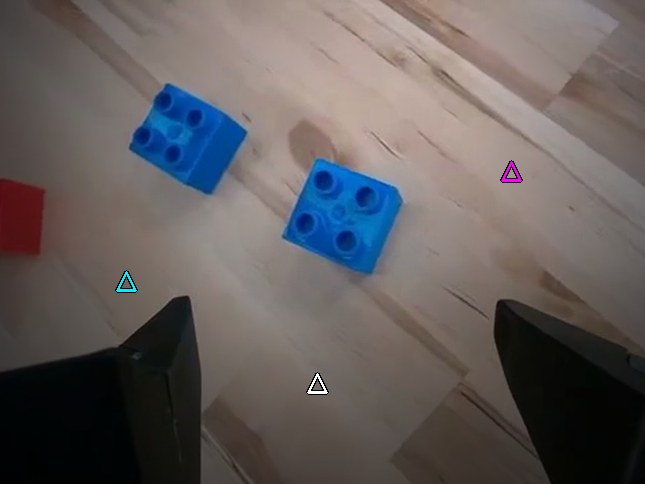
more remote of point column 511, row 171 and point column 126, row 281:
point column 126, row 281
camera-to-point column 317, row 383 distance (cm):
16.7
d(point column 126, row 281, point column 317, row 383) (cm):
9.6
